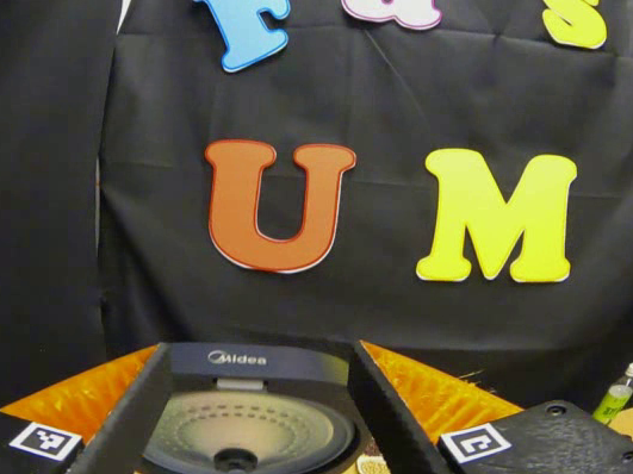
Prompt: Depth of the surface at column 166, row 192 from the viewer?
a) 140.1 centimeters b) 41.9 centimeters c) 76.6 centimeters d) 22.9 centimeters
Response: c)

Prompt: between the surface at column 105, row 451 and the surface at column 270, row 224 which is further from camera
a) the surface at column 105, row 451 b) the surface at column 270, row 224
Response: b)

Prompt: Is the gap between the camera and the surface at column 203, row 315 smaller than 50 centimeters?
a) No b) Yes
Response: a)

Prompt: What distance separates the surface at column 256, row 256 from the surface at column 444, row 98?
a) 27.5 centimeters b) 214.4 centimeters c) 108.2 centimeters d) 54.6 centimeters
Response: d)

